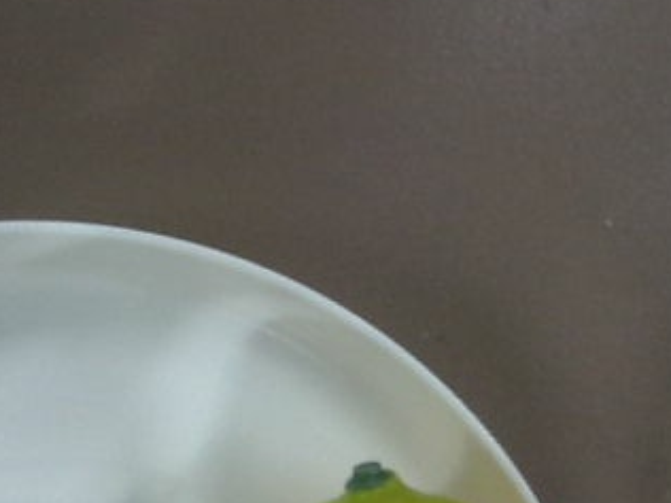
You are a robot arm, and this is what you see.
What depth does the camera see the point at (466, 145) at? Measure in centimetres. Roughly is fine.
17cm
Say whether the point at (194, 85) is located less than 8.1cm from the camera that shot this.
no
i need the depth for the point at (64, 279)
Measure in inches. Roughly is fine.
6in
